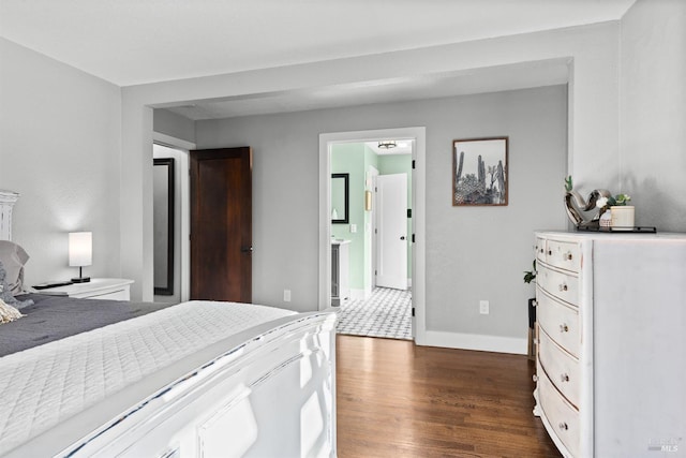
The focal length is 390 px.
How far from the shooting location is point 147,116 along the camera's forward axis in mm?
3617

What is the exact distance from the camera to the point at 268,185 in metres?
4.51

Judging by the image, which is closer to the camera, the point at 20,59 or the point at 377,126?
the point at 20,59

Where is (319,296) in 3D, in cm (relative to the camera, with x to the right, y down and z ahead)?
(-26, 75, 431)

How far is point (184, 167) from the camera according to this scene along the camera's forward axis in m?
4.84

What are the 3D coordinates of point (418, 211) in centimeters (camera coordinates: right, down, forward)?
(76, -17, 391)

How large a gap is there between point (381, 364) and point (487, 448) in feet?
4.36

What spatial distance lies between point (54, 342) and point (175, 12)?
207 cm

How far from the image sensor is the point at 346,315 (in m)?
5.09

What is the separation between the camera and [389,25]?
2516 millimetres

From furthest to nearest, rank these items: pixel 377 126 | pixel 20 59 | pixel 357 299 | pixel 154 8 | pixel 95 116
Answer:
pixel 357 299 → pixel 377 126 → pixel 95 116 → pixel 20 59 → pixel 154 8

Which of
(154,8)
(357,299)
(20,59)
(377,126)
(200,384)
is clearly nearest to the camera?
(200,384)

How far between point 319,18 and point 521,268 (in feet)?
9.18

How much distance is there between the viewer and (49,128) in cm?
298

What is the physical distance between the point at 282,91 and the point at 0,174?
2058 mm

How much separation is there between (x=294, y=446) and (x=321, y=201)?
10.2 feet

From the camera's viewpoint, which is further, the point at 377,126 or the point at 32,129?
the point at 377,126

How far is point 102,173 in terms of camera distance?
3.46 m

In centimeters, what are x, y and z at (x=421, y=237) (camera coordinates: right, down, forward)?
(79, 9, 391)

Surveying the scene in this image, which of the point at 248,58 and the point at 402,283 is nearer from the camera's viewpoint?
the point at 248,58

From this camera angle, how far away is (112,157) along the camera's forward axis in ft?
11.7

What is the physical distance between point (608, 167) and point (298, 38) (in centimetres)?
218

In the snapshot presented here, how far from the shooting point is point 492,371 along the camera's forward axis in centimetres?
318
